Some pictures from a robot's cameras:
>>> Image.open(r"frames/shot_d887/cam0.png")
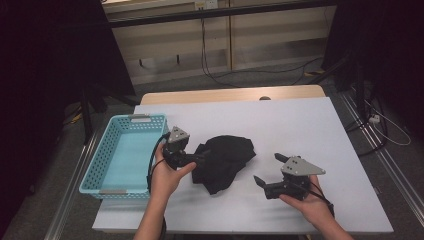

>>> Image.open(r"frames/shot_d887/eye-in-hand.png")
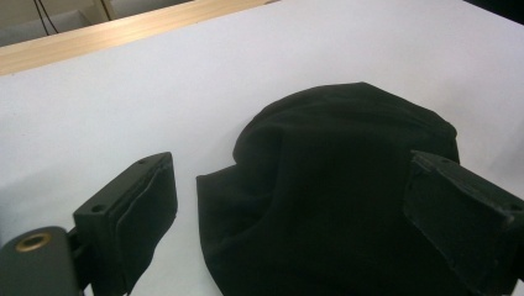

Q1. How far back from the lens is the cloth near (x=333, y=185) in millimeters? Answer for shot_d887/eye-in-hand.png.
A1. 163

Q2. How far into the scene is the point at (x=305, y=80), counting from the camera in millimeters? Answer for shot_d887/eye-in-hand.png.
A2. 287

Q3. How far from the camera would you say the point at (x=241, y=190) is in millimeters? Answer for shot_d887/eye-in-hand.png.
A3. 172

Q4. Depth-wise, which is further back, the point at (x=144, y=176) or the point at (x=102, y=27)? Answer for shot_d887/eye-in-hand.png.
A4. point at (x=102, y=27)

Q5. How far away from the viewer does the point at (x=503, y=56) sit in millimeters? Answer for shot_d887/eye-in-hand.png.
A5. 342

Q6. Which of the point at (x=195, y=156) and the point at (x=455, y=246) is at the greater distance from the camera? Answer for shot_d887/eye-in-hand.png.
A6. point at (x=195, y=156)

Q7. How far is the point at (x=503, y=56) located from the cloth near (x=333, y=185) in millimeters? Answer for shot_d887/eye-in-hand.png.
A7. 350

